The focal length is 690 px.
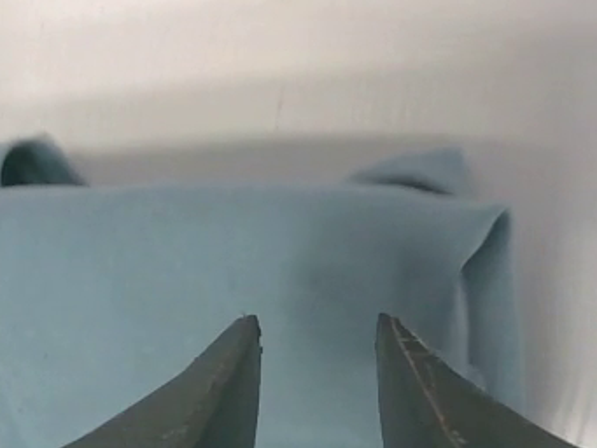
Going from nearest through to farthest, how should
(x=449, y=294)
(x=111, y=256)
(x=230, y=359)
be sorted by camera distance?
(x=230, y=359), (x=449, y=294), (x=111, y=256)

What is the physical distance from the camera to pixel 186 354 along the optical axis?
209 mm

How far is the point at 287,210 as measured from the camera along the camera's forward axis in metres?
0.177

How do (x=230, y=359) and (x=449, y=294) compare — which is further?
(x=449, y=294)

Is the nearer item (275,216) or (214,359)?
(214,359)

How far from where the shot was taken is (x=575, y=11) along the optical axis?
179 millimetres

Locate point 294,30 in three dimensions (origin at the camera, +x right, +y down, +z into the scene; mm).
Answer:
(-1, -63, 226)

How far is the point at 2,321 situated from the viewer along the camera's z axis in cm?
25.0

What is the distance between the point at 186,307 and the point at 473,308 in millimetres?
84

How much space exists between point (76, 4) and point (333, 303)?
0.178 m

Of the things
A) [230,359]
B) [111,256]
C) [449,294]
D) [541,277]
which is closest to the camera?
[230,359]

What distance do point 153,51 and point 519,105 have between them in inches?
5.47

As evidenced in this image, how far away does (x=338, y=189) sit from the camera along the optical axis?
17.1 centimetres

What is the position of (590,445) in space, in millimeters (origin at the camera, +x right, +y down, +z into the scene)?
(83, 63, 188)

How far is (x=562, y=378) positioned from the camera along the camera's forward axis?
7.48 inches

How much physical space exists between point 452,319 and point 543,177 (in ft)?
0.170

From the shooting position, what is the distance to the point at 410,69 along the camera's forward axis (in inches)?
8.10

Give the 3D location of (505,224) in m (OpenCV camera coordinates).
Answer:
(0.049, 0.000, 0.160)

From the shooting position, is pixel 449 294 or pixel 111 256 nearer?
pixel 449 294

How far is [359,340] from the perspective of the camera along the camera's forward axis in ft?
0.581

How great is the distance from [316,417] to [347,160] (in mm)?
82

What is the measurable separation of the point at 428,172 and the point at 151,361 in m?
0.104

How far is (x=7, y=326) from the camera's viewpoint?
249 millimetres
